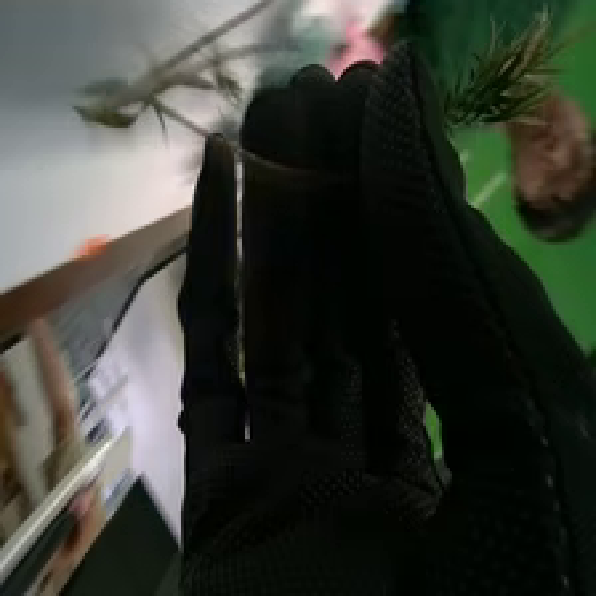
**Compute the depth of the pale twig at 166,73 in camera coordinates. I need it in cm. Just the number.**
13.2

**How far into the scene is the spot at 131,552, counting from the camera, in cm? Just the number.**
69.7

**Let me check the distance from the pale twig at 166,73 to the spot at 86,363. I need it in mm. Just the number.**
2840

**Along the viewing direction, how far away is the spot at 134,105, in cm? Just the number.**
13.0

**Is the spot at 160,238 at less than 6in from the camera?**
no

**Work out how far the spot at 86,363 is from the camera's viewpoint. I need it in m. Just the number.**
2.402

